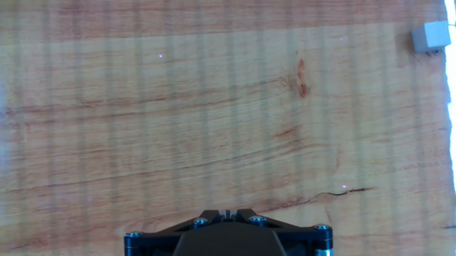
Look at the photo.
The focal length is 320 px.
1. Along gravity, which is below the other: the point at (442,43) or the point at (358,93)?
The point at (358,93)
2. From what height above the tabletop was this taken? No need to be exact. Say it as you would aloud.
Four hundred twenty millimetres
